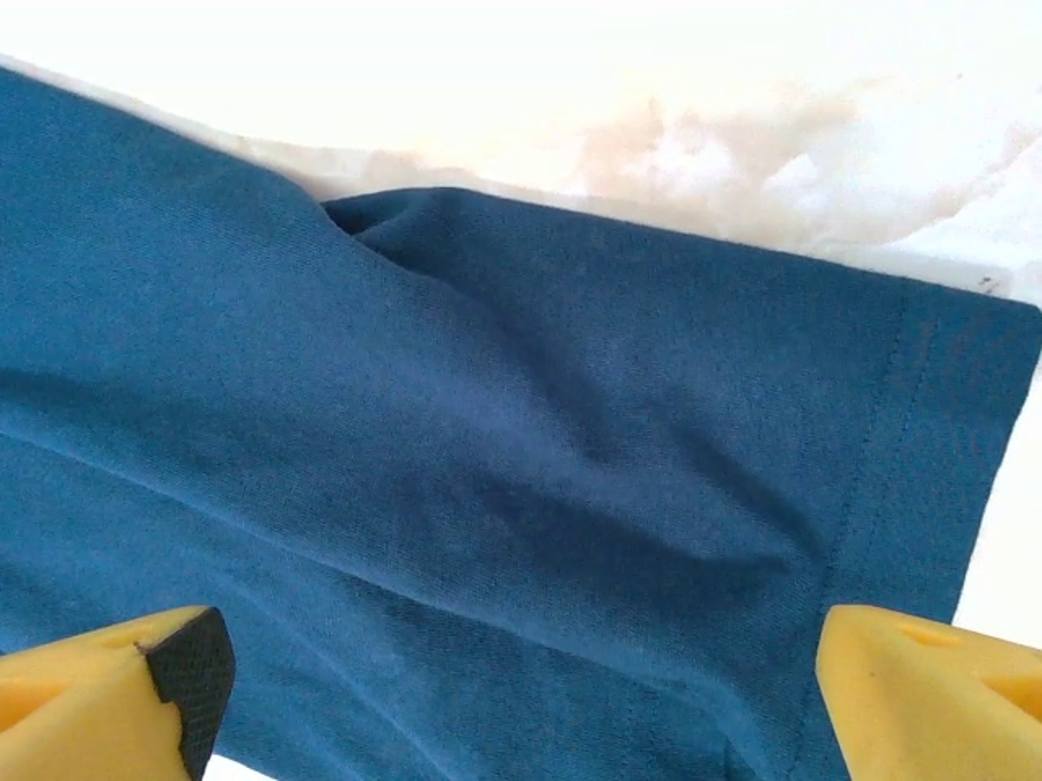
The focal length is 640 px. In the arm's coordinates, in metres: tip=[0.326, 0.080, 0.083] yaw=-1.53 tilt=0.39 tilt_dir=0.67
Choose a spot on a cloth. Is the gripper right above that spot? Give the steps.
Cloth: pixel (523, 484)
Where the gripper would land: (587, 503)
Gap right in the picture ≈ -0.016 m
Gap up in the picture ≈ 0.005 m
Picture right, in the arm's axes = (cos(yaw), sin(yaw)) = (cos(-1.53), sin(-1.53)) = (0.041, -0.999)
Picture up, in the arm's axes = (-sin(yaw), cos(yaw)) = (0.999, 0.041)
Move = gap right * picture right + gap up * picture up = -0.016 * (0.041, -0.999) + 0.005 * (0.999, 0.041) = (0.004, 0.016) m
Target = tip + move = (0.326, 0.080) + (0.004, 0.016) = (0.330, 0.096) m
Distance to move = sqrt(0.004^2 + 0.016^2) = 0.016 m
Lined up (within 0.02 m)? 0.016 < 0.02, so yes
